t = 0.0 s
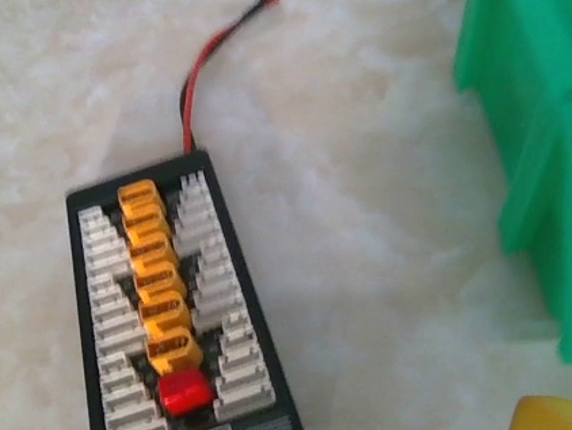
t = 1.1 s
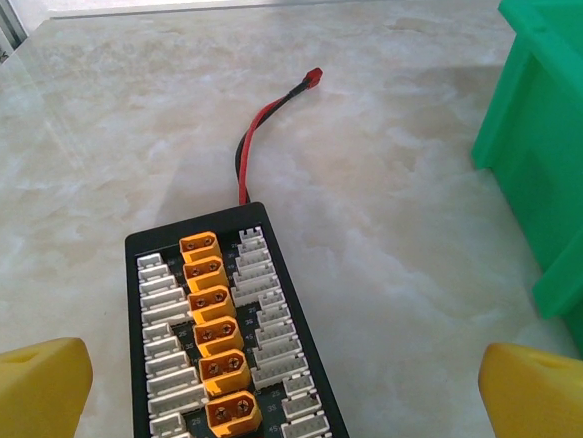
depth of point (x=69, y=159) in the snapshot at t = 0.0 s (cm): 27
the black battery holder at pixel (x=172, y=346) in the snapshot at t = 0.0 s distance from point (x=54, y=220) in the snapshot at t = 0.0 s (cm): 11
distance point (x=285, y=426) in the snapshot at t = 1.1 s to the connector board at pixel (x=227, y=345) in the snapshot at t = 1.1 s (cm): 3
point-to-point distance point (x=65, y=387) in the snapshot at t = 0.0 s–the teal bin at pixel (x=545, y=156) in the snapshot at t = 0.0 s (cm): 19
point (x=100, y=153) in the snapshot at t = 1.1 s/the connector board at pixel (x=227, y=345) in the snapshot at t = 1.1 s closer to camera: connector board at pixel (x=227, y=345) in the snapshot at t = 1.1 s
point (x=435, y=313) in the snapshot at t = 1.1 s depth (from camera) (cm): 17
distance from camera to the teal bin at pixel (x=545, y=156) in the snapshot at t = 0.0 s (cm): 17
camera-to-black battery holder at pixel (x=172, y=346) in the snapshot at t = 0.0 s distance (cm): 18
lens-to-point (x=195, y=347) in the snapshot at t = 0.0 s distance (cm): 18
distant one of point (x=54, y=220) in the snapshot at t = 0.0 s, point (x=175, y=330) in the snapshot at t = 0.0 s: point (x=54, y=220) in the snapshot at t = 0.0 s
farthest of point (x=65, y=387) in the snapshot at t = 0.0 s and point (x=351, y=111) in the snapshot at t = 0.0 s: point (x=351, y=111) in the snapshot at t = 0.0 s
